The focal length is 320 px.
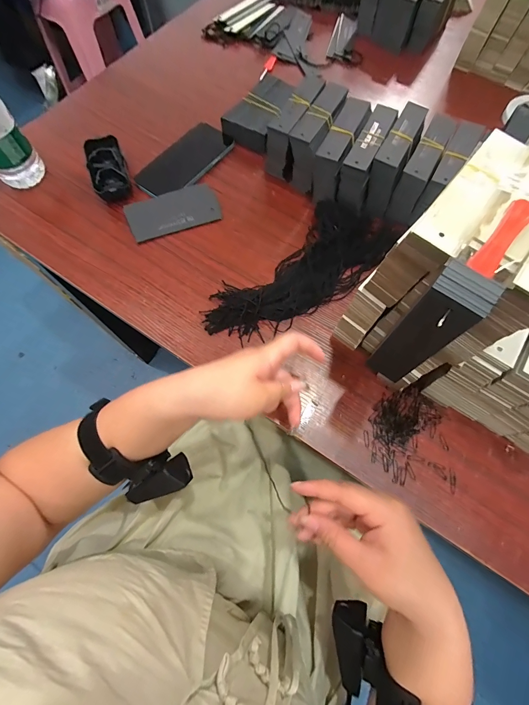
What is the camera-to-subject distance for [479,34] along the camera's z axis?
548mm

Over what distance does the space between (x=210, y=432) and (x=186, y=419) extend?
25.1 cm

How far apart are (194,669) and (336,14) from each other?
39.44 inches

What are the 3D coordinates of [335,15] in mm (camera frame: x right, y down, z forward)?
(144, -681, 642)

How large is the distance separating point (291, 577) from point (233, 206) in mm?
493

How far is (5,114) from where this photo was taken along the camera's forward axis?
39.5cm

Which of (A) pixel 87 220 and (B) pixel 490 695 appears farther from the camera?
(B) pixel 490 695

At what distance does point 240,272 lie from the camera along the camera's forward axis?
0.434 metres

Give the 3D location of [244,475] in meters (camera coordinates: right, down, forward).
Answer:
(-0.030, 0.185, 0.479)

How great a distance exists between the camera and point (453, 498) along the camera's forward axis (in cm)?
33.8

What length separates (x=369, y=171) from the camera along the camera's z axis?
16.29 inches

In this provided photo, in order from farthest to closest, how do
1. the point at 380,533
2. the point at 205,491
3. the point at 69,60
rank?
1. the point at 69,60
2. the point at 205,491
3. the point at 380,533

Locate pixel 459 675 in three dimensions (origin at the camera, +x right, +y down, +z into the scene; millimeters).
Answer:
(144, 238, 235)

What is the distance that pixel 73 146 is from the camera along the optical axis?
0.508 meters

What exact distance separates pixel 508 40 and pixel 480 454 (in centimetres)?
68.6

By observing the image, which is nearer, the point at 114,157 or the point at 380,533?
the point at 380,533

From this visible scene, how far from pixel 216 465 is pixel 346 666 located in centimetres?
26.0

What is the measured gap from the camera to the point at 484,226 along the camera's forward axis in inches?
7.86

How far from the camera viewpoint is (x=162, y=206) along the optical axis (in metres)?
0.451

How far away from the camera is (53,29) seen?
1223 mm

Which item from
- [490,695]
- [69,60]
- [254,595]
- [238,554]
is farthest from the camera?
[69,60]

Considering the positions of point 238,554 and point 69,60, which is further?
point 69,60

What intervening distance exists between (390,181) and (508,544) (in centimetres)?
43.2
